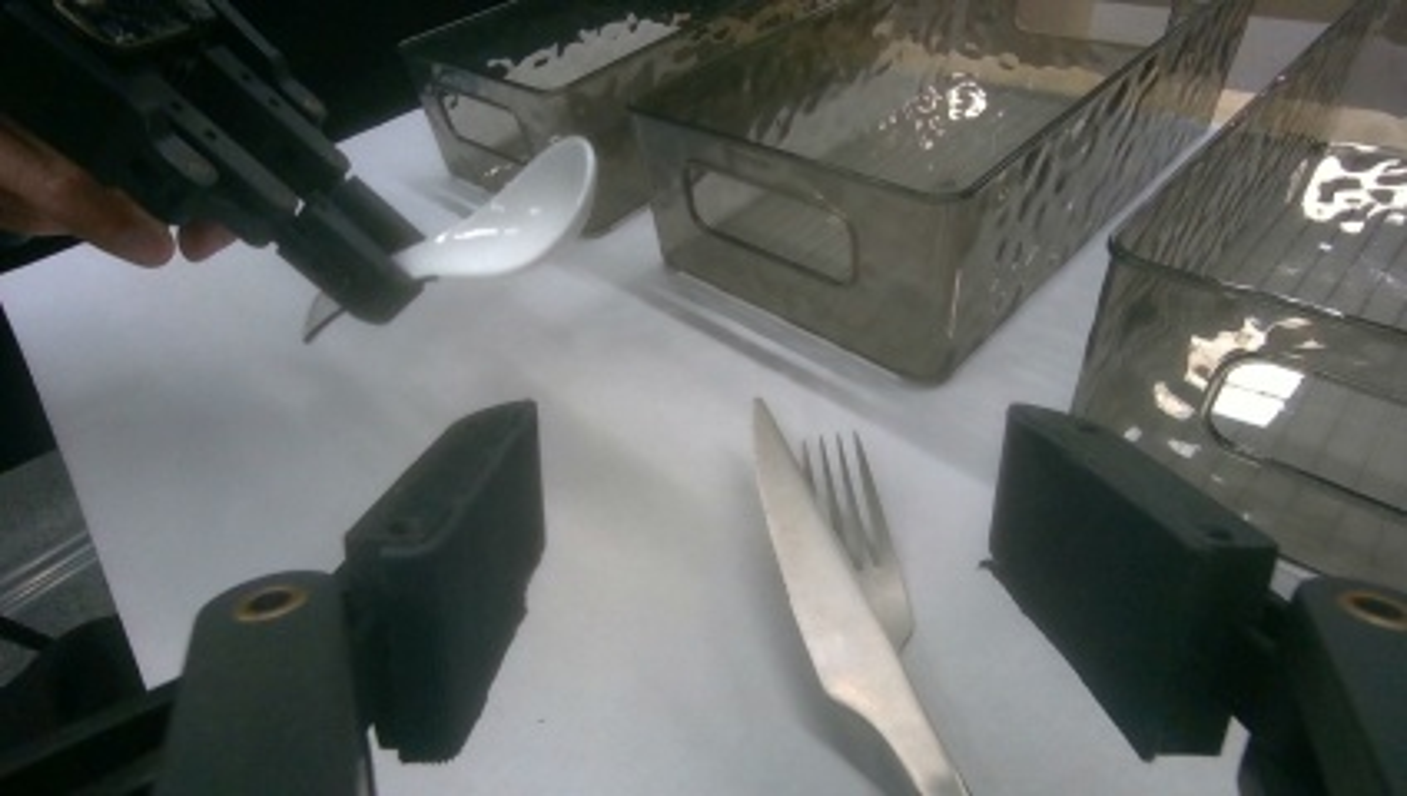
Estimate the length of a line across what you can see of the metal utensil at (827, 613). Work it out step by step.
Physical size ~ 1.8 cm
Endpoints: (801, 627), (863, 595)
Size in pixels = sqrt((863 - 801)**2 + (627 - 595)**2) = 70 px
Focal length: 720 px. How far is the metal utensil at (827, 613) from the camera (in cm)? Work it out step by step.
Depth = focal length * physical size / size in pixels = 720 * 1.8 / 70 = 18.5 cm
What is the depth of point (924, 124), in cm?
40.8
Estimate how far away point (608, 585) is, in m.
0.219
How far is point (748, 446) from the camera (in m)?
0.253
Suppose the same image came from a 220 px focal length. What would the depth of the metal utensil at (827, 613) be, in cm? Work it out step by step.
Depth = focal length * physical size / size in pixels = 220 * 1.8 / 70 = 5.7 cm
